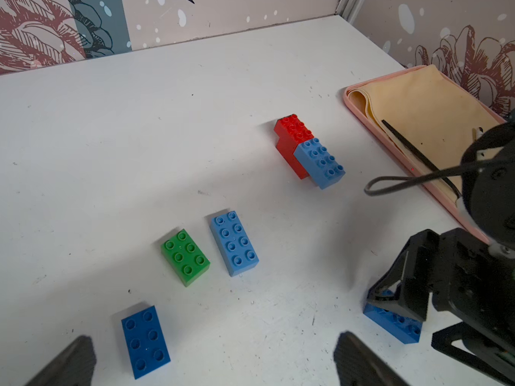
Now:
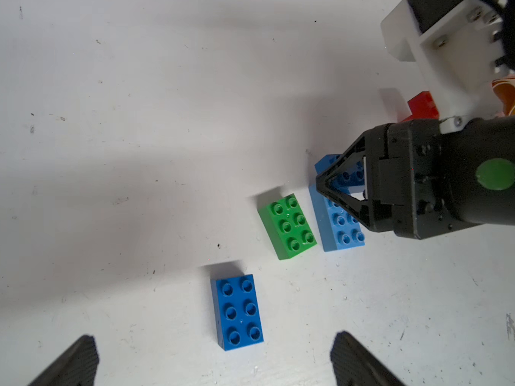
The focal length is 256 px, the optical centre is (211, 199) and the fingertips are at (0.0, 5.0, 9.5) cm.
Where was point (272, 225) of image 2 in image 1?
[170, 260]
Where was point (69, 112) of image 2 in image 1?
out of view
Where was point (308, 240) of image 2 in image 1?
[199, 262]
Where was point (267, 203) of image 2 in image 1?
[162, 243]
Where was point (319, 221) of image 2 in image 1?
[220, 249]
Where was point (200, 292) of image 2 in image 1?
[115, 336]
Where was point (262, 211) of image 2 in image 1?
[163, 251]
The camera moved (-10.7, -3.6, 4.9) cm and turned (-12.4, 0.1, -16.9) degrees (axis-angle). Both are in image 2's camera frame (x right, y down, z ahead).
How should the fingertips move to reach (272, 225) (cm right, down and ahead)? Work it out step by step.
Same point in image 1: (170, 260)
Lens distortion: small
With the camera's turn undone = (170, 260) rotated by (12.4, -0.1, 16.9) degrees = (163, 190)
Shift in x = 163 − 272 = -109 px
Pixels from centre = 163 − 211 = -48 px
Depth = (focal length × move right − pixels from centre × move ahead) ÷ shift = (256 × (-10.7) − (-48) × 4.9) ÷ (-109) = (-2739.2 − (-235.2)) ÷ (-109) = -2504 ÷ (-109) = 23.0 cm
Right of the camera = (x − centre x) × depth ÷ focal length = (272 − 211) × 23.0 ÷ 256 = 5.5 cm
Down from the camera = (y − centre y) × depth ÷ focal length = (225 − 199) × 23.0 ÷ 256 = 2.3 cm
From the fingertips = (right, down, depth) − fingertips = (5.5, 2.3, 23.0) − (0.0, 5.0, 9.5) = (5.5, -2.7, 13.5) cm
Would the fingertips close on that exact spot? no
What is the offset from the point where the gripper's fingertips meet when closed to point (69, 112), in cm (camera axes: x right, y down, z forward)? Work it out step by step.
Same point in image 1: out of view, so can't triangulate
Depth ≈ 22.7 cm
Right of the camera ≈ -12.6 cm
Down from the camera ≈ -7.2 cm
From the fingertips = (right, down, depth) − fingertips = (-12.6, -7.2, 22.7) − (0.0, 5.0, 9.5) = (-12.6, -12.2, 13.2) cm
Would the fingertips close on that exact spot? no
